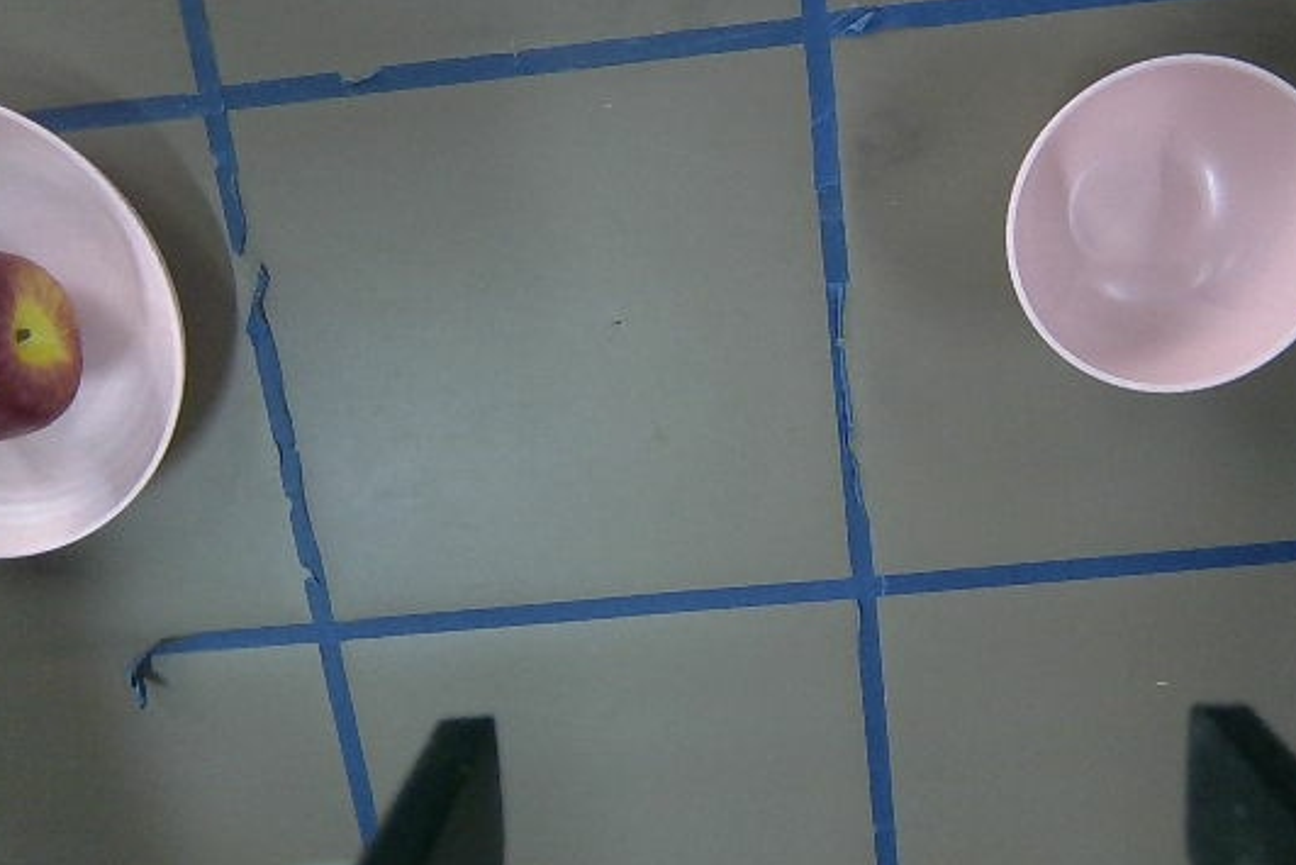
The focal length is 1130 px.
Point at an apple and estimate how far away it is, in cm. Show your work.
Position in the image: (25, 339)
Opposite edges: (25, 259), (25, 432)
Span in pixels = 432 - 259 = 173 px
Physical span ≈ 6.7 cm
Distance = focal length × physical span / span in pixels = 1130 × 6.7 / 173 = 43.8 cm
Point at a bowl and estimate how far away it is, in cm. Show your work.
Position in the image: (1182, 203)
Opposite edges: (1179, 57), (1179, 391)
Span in pixels = 391 - 57 = 334 px
Physical span ≈ 11.8 cm
Distance = focal length × physical span / span in pixels = 1130 × 11.8 / 334 = 39.9 cm
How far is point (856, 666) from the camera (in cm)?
50.2
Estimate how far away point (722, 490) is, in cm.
48.4
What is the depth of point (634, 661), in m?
0.506
